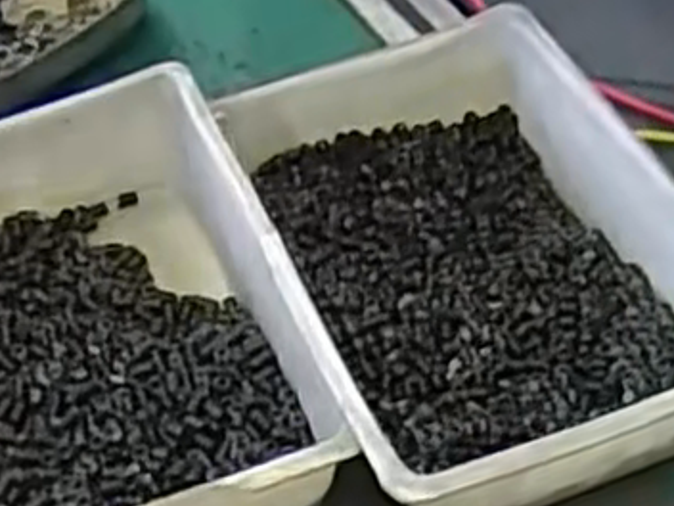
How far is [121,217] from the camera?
1.694 feet

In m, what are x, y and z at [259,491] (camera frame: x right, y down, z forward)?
(-0.023, 0.070, 0.362)

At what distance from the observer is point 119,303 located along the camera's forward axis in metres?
0.467

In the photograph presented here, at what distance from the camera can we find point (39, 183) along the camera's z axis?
497mm

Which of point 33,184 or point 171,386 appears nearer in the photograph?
point 171,386

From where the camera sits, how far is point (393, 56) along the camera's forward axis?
48.5cm

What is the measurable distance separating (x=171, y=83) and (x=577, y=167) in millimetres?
158

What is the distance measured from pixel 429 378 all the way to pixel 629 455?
70mm

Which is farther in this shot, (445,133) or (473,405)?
(445,133)

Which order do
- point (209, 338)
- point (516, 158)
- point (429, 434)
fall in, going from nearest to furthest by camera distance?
point (429, 434), point (209, 338), point (516, 158)

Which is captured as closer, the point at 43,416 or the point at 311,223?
the point at 43,416

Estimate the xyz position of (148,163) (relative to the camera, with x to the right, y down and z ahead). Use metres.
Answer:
(-0.076, -0.036, 0.502)

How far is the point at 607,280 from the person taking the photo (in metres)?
0.440

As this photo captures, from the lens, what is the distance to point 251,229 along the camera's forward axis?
0.433 metres

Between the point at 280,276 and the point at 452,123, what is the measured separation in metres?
0.133

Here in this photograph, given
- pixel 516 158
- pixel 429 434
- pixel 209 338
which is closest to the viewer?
pixel 429 434

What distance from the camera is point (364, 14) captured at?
59.4 centimetres

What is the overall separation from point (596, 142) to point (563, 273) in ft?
0.180

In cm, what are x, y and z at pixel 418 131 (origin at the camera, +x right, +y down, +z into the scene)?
(3.3, -4.9, 50.3)

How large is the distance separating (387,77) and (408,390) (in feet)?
0.456

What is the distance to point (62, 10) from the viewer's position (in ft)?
2.015

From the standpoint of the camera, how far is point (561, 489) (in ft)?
1.266

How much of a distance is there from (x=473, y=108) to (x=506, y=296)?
0.097 metres
